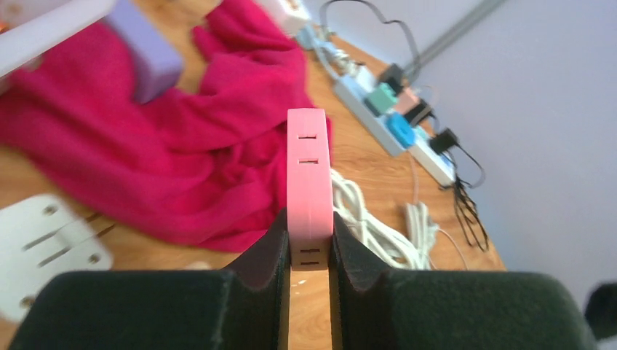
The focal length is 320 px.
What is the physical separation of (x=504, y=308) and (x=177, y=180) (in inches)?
9.22

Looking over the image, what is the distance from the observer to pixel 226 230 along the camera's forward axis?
0.27m

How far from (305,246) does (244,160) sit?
0.650ft

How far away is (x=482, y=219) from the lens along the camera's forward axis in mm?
779

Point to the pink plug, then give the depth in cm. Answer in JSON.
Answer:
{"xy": [309, 179], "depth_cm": 11.2}

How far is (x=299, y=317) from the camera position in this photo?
289mm

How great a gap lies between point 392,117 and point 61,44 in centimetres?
47.4

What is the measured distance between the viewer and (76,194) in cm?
20.8

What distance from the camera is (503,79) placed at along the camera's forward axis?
0.76m

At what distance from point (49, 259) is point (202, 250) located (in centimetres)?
10.1

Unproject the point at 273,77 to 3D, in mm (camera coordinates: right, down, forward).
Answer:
(-36, -89, 278)

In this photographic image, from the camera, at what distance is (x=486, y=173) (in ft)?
2.56

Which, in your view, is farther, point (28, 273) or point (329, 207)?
point (28, 273)

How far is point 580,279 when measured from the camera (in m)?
0.64

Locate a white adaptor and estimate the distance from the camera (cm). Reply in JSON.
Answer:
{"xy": [44, 240], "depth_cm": 18.4}

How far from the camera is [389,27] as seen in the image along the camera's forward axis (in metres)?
0.76

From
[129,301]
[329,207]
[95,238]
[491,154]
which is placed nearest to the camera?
[129,301]

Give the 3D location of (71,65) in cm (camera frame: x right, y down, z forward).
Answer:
(-16.8, -7.8, 21.5)

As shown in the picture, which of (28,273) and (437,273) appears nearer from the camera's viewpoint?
(437,273)
